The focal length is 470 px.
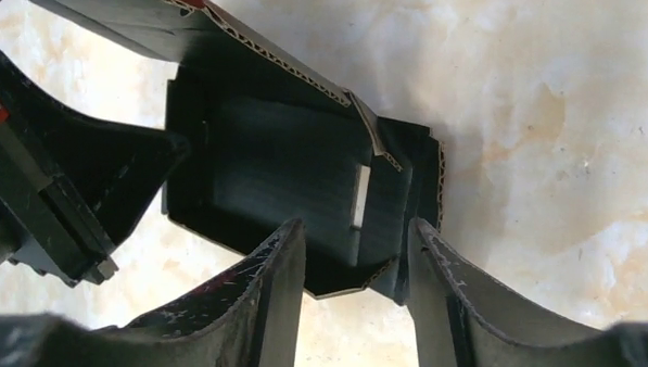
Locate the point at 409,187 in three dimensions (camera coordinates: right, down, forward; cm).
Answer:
(3.7, 0.2, 19.7)

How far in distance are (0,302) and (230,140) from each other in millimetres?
446

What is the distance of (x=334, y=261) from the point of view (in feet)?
0.752

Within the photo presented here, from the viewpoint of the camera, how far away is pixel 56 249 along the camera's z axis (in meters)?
0.192

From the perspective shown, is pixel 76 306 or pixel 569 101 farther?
pixel 76 306

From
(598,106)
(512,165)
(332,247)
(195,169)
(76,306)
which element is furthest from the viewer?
(76,306)

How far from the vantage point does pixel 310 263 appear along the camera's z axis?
9.05 inches

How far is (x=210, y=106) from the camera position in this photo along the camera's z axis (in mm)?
286

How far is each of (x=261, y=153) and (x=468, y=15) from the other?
5.27 inches

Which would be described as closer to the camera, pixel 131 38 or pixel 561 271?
pixel 561 271

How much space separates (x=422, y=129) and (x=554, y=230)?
0.212ft

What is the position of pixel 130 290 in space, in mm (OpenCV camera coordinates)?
(-144, 80, 371)

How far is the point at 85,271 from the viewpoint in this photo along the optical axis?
19.8 centimetres

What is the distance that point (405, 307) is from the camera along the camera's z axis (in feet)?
0.690

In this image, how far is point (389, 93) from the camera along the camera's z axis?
207 millimetres

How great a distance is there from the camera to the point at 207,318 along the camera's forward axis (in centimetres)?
7.7

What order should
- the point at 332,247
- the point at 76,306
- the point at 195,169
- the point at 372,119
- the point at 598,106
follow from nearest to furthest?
the point at 598,106 < the point at 372,119 < the point at 332,247 < the point at 195,169 < the point at 76,306

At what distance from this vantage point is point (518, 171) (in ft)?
0.563

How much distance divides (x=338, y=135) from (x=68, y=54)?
0.299 metres

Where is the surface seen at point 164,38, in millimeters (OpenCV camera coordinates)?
(-69, -63, 208)

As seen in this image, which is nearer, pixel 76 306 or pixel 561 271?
pixel 561 271

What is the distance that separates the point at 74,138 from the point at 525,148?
0.191 meters

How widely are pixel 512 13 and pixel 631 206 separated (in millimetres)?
81
